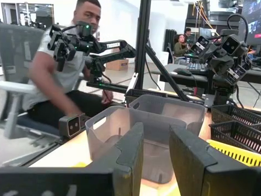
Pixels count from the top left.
Input: What's the camera's distance to the point at 196,137?
1) 0.080m 2) 0.046m
Output: 1)
Input: Has the point at 151,56 got more than 0.4m of space between it and the camera?
1) Yes 2) No
Output: 1)
Input: does the point at 251,24 sit further than 1.8m away from the lens
1) No 2) Yes
Output: 1)
Input: is the point at 226,124 behind the point at 201,92 depth-wise
1) No 2) Yes
Output: 1)
